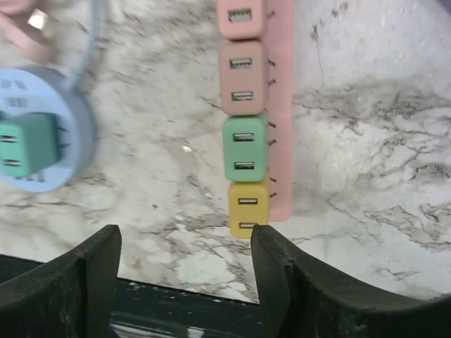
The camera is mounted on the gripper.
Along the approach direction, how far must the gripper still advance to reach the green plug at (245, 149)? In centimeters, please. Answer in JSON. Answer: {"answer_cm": 6.9}
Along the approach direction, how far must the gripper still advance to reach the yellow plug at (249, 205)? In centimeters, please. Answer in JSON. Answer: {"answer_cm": 5.2}
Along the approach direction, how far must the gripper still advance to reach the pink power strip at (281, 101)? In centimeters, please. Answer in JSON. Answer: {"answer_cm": 11.6}
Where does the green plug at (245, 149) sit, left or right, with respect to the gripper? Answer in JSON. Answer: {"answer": "right"}
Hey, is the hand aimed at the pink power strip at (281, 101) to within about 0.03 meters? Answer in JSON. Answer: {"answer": false}
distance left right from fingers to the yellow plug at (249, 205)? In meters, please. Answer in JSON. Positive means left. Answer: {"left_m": -0.037}
